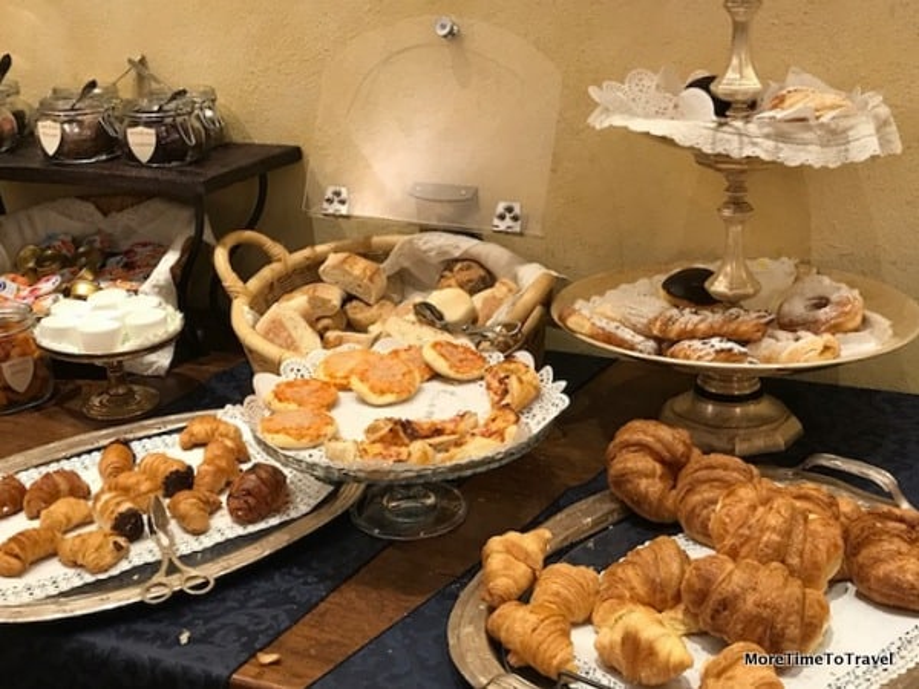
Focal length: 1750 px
Compare the depth of the white lace doily near (409, 409) and the glass jar with lid near (163, 130); which is closer to the camera? the white lace doily
Compare the depth of the croissant near (755, 604) and the serving tongs near (470, 331); which is closer to the camera? the croissant
Before I go further, how long is the white lace doily near (409, 409)? 0.34 meters
Check whether the glass jar with lid near (163, 130) measures more than 0.2 meters from side to side. no
If you measured the wicker bread basket near (308, 273) with a tape, what would you get along its longest side? 0.41 meters
